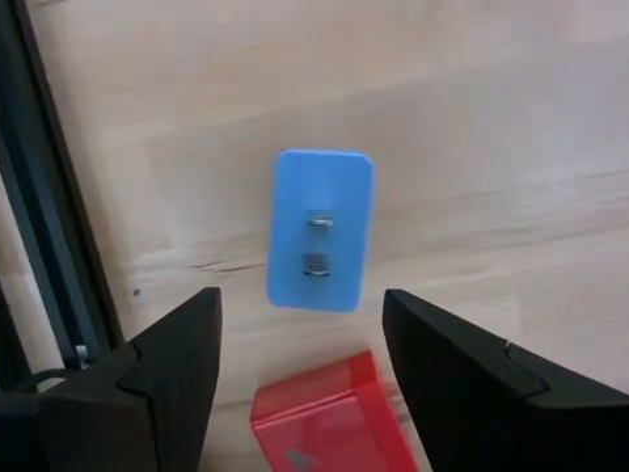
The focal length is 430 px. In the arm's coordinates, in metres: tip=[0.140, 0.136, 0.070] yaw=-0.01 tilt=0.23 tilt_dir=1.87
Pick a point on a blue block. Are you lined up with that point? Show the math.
Blue block: at (321, 215)
Spot straight below the gripper: (301, 293)
Offset right in the picture: about 0.006 m
Offset up in the picture: about 0.024 m
Picture right, in the arm's axes = (cos(yaw), sin(yaw)) = (cos(-0.01), sin(-0.01)) = (1.000, -0.010)
Picture up, in the arm's axes = (-sin(yaw), cos(yaw)) = (0.010, 1.000)
Move = offset right * picture right + offset up * picture up = 0.006 * (1.000, -0.010) + 0.024 * (0.010, 1.000) = (0.006, 0.024) m
Goal = tip + move = (0.140, 0.136) + (0.006, 0.024) = (0.146, 0.160) m
Length of the move = sqrt(0.006^2 + 0.024^2) = 0.025 m
Lined up (within 0.02 m)? 0.025 >= 0.02, so no
